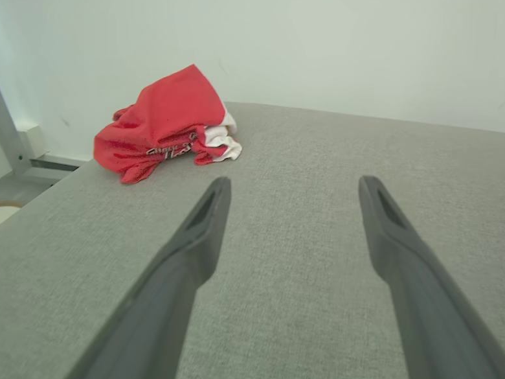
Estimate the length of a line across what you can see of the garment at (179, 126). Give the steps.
Physical size ≈ 14.8 cm
Opposite edges: (100, 163), (224, 107)
Size in pixels = √((224 − 100)² + (163 − 107)²) = 136 px
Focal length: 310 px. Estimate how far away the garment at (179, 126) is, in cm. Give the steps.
Distance = focal length × physical size ÷ size in pixels = 310 × 14.8 ÷ 136 = 33.7 cm
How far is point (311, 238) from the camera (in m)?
0.26
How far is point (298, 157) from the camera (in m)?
0.36
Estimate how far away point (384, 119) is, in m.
0.48
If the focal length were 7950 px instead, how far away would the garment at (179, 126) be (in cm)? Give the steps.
Distance = focal length × physical size ÷ size in pixels = 7950 × 14.8 ÷ 136 = 865.1 cm
